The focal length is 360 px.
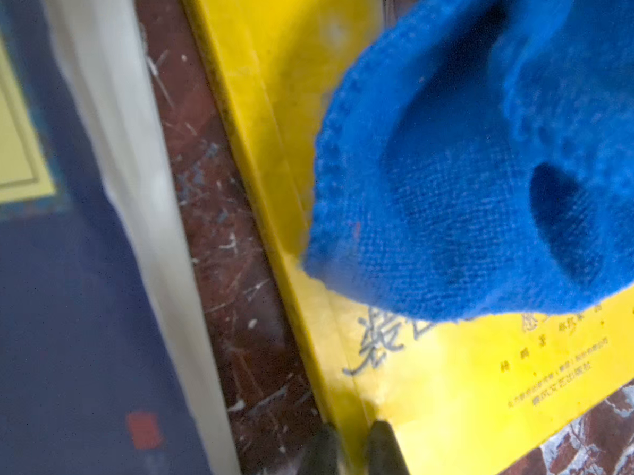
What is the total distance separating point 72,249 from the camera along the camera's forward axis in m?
0.075

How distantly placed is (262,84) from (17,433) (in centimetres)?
8.3

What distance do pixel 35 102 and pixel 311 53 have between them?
55mm

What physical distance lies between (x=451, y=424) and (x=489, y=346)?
0.025 meters

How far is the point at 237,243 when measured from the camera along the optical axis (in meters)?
0.092

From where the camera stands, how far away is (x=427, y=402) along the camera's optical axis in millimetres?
100

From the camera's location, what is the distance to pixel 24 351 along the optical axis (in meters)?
0.075

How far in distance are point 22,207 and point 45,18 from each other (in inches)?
1.29

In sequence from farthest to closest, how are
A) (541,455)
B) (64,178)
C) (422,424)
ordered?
(541,455)
(422,424)
(64,178)

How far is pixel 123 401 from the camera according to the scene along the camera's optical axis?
8.1 cm

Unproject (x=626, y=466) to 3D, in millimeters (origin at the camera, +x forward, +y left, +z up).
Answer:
(152, -145, -100)

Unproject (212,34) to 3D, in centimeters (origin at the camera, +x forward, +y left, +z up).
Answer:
(7.8, 2.2, 4.0)

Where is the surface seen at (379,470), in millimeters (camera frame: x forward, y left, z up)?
(74, -13, -46)

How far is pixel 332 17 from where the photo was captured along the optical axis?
0.276 ft

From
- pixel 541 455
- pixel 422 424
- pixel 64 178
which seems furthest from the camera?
pixel 541 455

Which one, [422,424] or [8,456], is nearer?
[8,456]

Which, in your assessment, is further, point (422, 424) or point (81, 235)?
point (422, 424)

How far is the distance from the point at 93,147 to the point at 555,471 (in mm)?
188

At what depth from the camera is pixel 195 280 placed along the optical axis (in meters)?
0.086

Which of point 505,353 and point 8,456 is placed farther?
point 505,353

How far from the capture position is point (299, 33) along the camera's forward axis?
82mm

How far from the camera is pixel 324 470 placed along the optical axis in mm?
76
